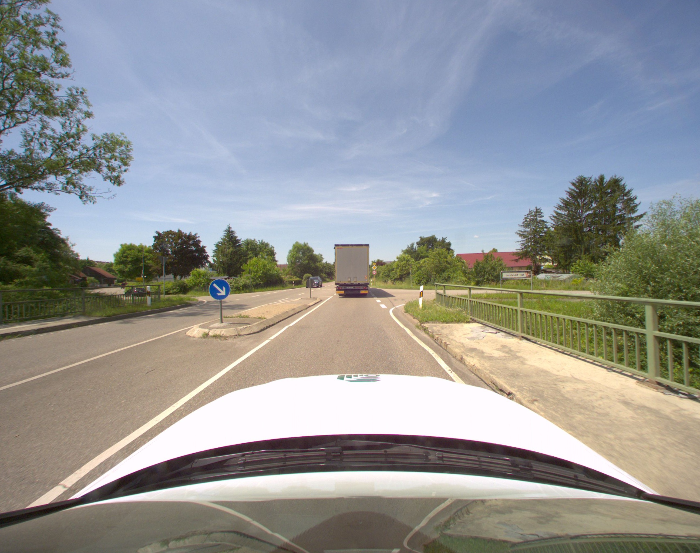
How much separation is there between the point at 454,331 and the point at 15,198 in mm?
26479

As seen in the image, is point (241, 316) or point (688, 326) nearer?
point (688, 326)

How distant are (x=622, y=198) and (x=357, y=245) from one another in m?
68.2

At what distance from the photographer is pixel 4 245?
1407 centimetres

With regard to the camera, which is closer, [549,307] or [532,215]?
[549,307]

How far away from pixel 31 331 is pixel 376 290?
25.5 m

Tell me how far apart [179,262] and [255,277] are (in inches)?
1102

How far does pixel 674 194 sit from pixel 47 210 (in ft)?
99.0

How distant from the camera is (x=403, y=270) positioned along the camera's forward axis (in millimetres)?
42986

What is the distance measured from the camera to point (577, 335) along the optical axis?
13.2 ft

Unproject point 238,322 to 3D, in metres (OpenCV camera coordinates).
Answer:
(-3.37, 1.35, 7.56)

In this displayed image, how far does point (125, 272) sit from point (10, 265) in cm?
4868

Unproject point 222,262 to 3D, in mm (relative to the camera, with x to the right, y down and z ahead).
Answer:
(-32579, -2997, 64368)

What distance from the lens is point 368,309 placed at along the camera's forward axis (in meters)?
12.4

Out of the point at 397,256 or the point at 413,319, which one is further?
the point at 397,256

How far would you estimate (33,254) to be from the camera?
3430 centimetres

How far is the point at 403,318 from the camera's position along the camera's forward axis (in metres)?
9.54

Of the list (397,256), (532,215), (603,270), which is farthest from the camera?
(532,215)

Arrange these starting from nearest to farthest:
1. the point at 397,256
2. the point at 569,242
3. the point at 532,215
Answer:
the point at 397,256, the point at 569,242, the point at 532,215

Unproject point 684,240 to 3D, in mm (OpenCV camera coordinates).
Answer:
(8792, -909, 6995)

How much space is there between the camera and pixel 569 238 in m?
57.8

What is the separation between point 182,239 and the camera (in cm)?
5476

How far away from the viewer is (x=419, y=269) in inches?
1542
